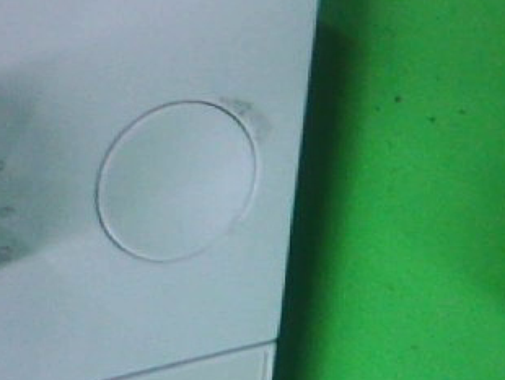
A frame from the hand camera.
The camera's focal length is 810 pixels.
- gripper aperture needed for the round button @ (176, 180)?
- 1.3 in
